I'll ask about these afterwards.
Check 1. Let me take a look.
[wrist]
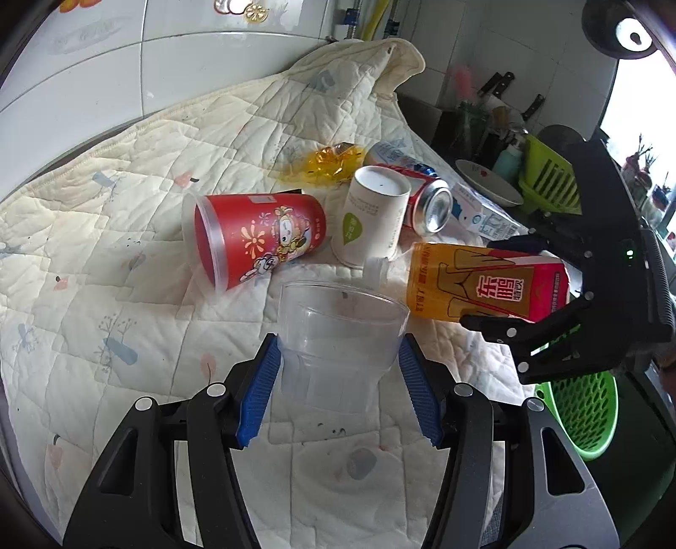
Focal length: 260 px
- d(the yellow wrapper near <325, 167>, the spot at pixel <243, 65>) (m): 0.219
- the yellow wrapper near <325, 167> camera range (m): 0.334
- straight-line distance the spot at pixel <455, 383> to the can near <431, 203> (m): 0.201
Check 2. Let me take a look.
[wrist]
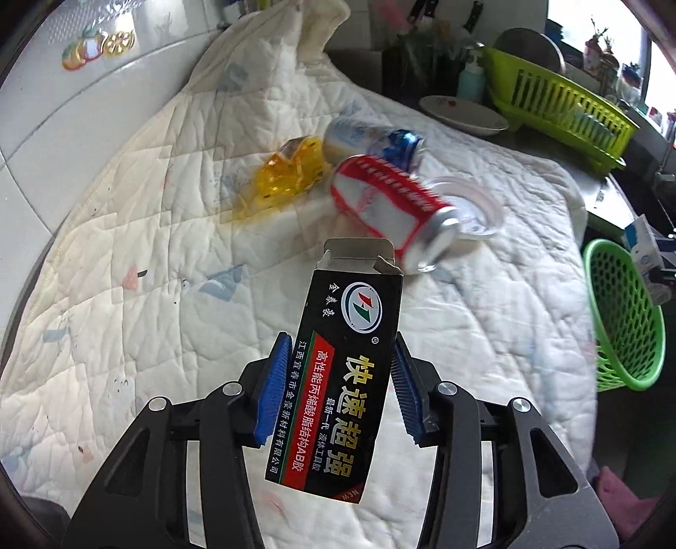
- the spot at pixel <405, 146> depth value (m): 0.243
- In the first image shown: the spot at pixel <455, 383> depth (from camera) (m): 0.080
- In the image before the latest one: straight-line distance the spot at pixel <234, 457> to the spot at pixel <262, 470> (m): 0.019
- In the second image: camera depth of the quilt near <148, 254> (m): 0.222
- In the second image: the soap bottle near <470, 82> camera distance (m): 0.427
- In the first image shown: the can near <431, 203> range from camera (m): 0.242
